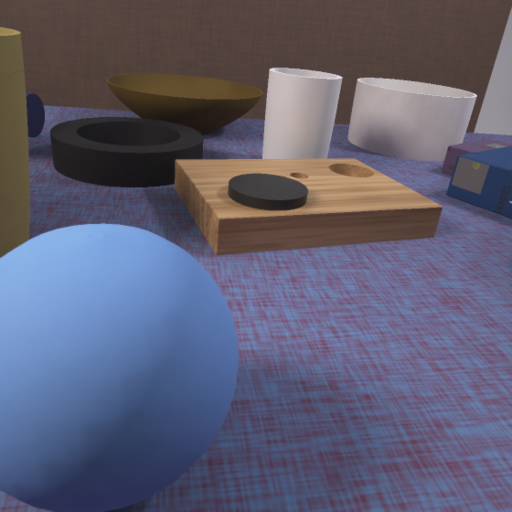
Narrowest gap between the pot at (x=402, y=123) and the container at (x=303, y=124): 4 inches
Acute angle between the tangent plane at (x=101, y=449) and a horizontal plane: 77 degrees
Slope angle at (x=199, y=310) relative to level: 50 degrees
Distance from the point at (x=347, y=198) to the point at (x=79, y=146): 7 inches
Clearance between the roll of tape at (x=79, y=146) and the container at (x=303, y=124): 2 inches
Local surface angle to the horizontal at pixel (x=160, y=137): 90 degrees
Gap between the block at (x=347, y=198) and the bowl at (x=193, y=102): 4 inches
